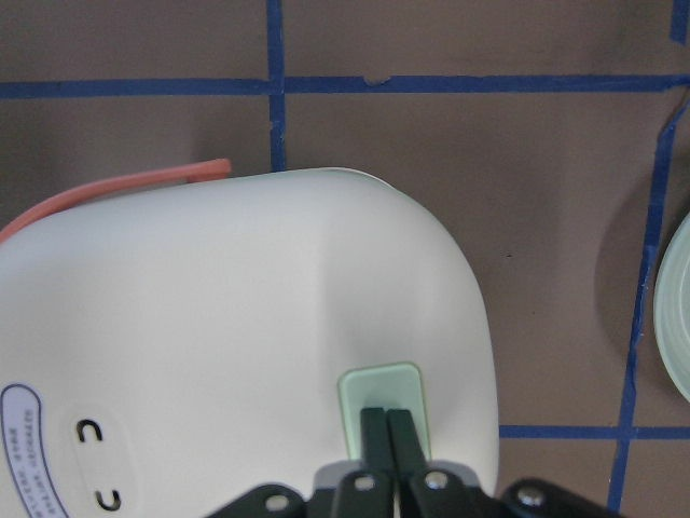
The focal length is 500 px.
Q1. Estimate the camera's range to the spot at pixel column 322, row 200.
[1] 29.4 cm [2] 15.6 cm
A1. 2

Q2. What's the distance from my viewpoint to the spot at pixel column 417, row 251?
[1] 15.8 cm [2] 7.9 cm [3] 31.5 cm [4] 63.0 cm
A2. 1

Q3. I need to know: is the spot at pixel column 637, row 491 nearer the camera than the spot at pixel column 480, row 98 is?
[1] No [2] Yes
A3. 1

